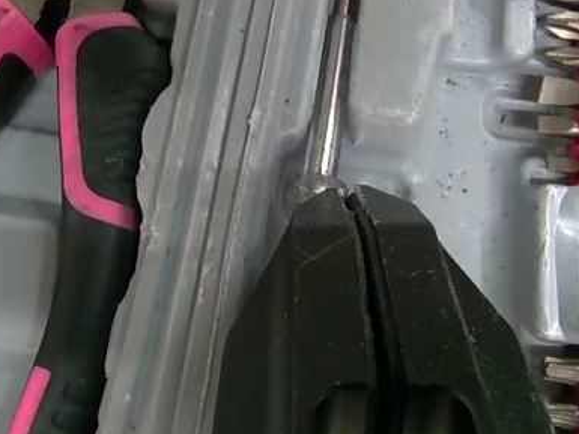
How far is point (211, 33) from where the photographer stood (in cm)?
11.7

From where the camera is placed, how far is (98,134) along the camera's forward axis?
0.369 feet

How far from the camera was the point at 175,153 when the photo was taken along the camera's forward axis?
4.42 inches

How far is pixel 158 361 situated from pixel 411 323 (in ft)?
0.177

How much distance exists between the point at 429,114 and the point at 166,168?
0.182 feet

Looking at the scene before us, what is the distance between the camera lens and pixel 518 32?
4.85 inches

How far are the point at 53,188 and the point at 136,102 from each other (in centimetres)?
2.5

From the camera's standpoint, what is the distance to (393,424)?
0.209 ft

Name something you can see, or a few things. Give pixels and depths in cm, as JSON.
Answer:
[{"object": "thin steel screwdriver", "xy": [334, 57], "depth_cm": 12.0}]

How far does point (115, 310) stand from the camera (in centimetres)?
10.9

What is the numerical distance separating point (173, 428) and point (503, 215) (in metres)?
0.073

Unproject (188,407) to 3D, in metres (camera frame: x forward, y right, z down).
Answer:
(0.102, -0.017, 0.032)

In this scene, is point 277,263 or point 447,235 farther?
point 447,235

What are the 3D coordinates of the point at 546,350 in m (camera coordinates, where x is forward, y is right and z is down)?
(0.112, 0.048, 0.025)

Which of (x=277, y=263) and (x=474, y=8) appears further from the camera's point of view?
(x=474, y=8)

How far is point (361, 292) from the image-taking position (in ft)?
0.229

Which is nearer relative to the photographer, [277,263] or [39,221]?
[277,263]

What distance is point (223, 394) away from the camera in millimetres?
62
